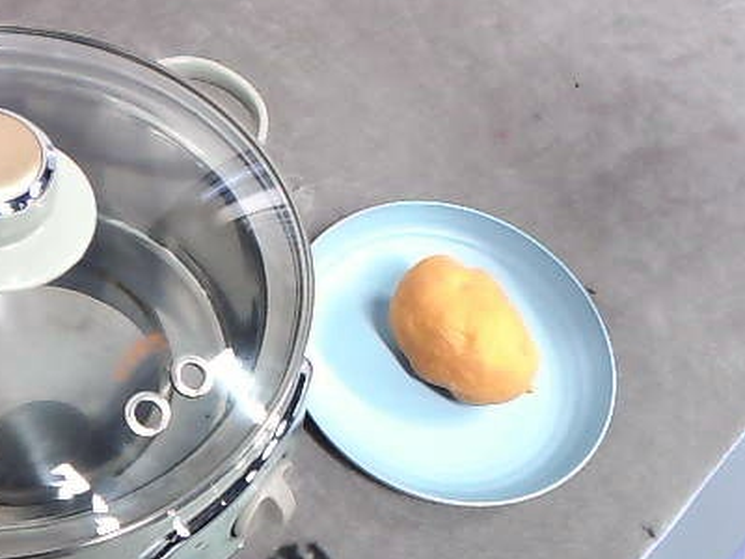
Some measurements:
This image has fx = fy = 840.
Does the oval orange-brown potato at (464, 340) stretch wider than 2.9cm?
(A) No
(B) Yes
B

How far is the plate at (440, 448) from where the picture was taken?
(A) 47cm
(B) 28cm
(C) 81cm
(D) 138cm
A

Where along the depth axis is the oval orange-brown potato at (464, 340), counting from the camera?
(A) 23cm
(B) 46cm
B

